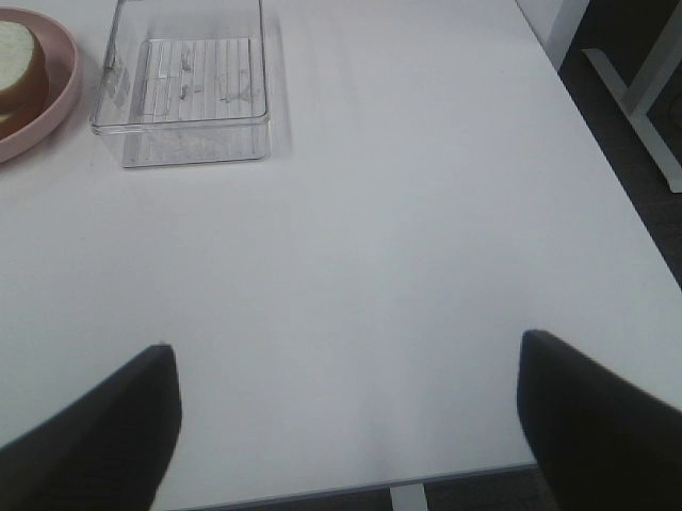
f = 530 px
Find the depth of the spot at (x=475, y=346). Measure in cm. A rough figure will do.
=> Roughly 36 cm
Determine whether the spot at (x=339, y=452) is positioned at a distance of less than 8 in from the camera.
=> No
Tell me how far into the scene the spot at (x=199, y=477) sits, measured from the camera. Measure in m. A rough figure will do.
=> Roughly 0.31 m
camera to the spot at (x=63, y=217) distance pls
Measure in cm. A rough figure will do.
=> Roughly 41 cm
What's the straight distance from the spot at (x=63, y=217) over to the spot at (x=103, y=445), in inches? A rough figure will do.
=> Roughly 14 in
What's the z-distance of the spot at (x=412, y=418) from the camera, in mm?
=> Roughly 327 mm
